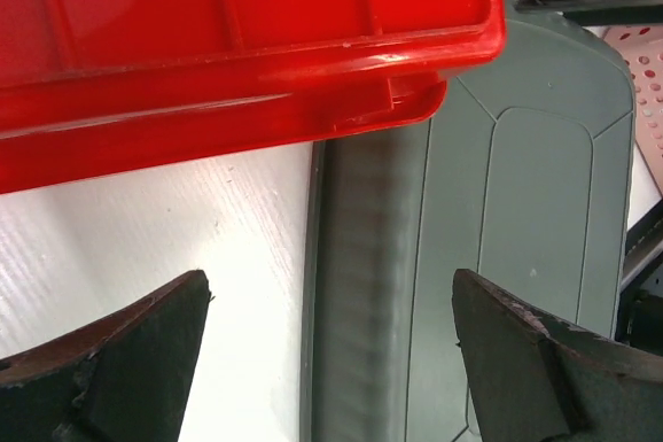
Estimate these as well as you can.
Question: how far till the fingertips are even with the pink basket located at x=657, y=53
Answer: About 24.0 cm along the axis.

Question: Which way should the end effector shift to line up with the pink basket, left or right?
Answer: Right!

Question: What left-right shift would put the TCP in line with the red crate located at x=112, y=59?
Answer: 5.3 cm left, roughly.

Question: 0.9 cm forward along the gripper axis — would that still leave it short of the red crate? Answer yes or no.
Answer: Yes.

